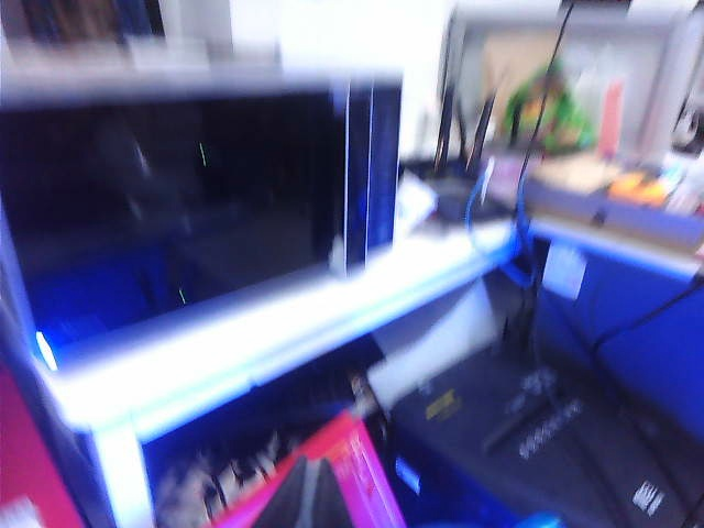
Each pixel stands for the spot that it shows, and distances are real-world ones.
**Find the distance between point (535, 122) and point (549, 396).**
About 64.1 cm

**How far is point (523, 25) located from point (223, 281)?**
About 107.0 cm

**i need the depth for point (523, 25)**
About 124.9 cm

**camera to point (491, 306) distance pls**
About 98.2 cm

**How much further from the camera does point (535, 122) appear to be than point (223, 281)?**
About 57.5 cm

